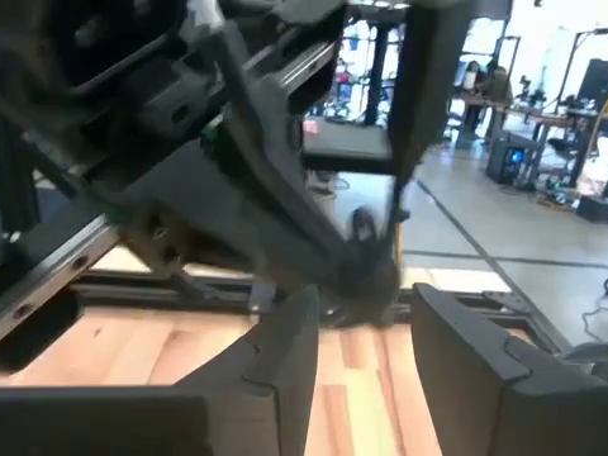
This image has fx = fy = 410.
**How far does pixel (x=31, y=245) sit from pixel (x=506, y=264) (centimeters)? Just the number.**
310.4

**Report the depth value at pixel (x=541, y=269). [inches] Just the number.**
110.0

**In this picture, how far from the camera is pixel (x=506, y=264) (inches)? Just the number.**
111.2

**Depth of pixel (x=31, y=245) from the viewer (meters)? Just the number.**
0.128

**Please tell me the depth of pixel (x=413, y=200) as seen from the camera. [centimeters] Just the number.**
402.4

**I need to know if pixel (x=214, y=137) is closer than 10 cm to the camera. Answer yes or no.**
no

